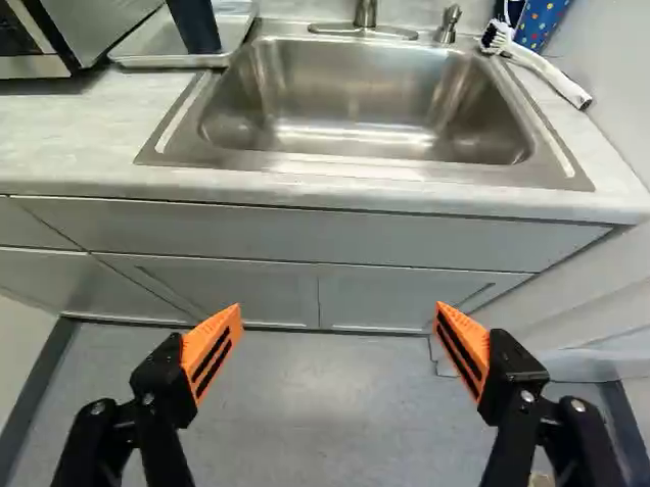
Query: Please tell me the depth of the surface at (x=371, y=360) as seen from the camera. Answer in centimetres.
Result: 98.5 cm
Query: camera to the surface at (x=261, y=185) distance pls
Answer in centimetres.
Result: 32.7 cm
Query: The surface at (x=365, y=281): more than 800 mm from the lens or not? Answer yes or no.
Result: No
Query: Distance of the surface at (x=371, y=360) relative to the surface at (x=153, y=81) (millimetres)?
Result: 1066 mm
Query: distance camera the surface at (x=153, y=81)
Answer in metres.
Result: 0.458 m
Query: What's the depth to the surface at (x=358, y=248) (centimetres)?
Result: 43.7 cm
